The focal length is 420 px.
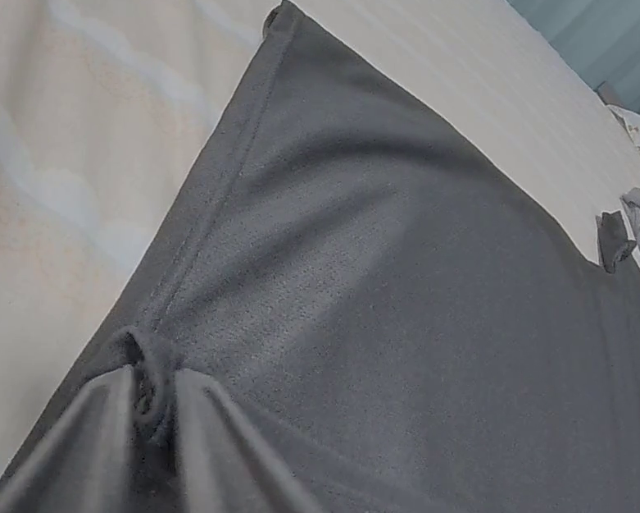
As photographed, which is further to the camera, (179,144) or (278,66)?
(278,66)

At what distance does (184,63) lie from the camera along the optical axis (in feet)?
0.566

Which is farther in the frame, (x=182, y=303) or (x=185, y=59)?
(x=185, y=59)

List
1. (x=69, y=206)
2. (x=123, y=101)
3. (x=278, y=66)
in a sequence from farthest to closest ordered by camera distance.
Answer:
(x=278, y=66) > (x=123, y=101) > (x=69, y=206)

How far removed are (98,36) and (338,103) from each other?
12.4 cm

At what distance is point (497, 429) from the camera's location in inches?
7.77

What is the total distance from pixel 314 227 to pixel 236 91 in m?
0.075

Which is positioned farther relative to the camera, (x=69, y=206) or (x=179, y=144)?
(x=179, y=144)

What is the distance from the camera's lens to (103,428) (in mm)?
67

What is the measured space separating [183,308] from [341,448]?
67 mm

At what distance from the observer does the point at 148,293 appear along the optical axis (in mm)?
116

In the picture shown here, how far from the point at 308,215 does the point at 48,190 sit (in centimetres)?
9.6

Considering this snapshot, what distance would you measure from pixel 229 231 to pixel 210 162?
0.106 feet

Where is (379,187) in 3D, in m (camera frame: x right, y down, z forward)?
(0.028, -0.031, 0.206)

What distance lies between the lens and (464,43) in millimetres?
497

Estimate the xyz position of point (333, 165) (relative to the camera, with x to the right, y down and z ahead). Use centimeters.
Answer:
(0.7, -3.9, 19.0)

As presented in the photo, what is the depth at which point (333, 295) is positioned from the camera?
0.521ft

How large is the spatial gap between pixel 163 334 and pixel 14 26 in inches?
5.14

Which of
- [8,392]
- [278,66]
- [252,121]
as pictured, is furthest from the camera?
[278,66]

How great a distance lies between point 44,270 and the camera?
103mm

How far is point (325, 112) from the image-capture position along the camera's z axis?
20.3cm

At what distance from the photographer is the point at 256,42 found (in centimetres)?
21.8

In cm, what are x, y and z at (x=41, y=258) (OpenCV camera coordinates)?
(-7.7, 0.4, 10.3)
